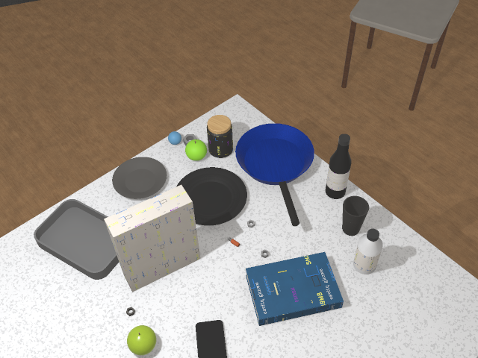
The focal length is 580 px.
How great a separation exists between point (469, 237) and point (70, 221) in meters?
1.729

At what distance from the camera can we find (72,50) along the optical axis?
3407 millimetres

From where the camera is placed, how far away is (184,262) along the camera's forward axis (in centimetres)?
154.3

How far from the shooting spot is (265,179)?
5.709 feet

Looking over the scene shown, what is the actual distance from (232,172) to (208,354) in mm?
567

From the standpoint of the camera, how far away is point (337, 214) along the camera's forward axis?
1.657 m

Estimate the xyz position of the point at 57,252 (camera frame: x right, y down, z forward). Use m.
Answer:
(-0.490, 0.198, 1.555)

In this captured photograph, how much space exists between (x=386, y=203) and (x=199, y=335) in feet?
4.830

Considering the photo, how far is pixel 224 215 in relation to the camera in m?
1.649

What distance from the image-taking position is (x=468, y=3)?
3615mm

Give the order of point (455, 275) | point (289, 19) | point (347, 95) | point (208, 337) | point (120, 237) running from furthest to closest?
point (289, 19) > point (347, 95) > point (455, 275) > point (208, 337) > point (120, 237)

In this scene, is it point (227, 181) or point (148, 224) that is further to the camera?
point (227, 181)

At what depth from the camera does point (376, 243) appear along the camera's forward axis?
1443mm

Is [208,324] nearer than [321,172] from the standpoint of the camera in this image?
Yes

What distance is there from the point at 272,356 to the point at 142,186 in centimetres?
64.5

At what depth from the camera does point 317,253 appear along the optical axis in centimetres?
153.4

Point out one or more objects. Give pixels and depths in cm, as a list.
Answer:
- pan [275, 157]: 179.4 cm
- ball [175, 138]: 181.1 cm

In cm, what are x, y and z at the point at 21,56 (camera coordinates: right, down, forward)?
(-127.7, -72.1, 338.3)
